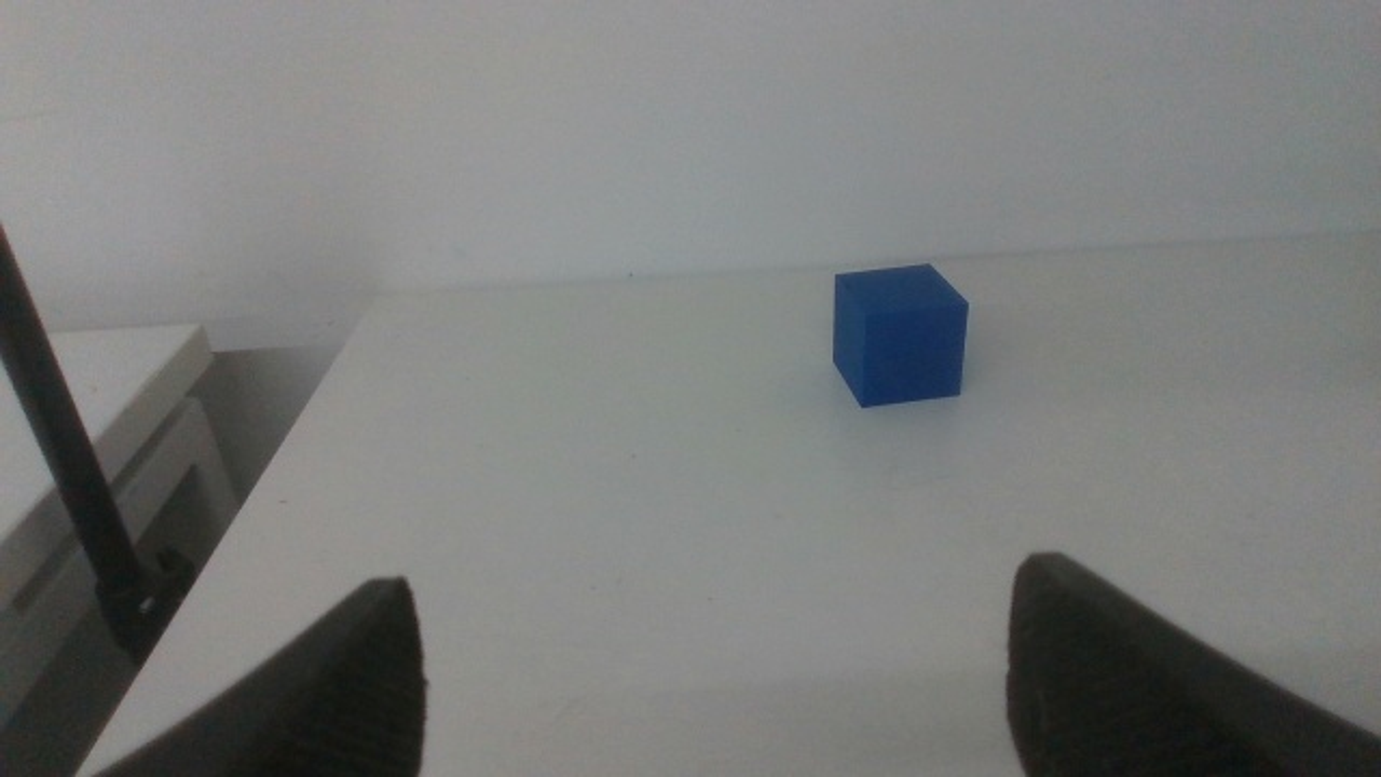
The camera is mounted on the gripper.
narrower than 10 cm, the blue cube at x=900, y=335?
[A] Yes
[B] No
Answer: [A]
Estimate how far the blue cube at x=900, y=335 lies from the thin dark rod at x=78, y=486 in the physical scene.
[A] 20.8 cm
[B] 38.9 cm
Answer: [B]
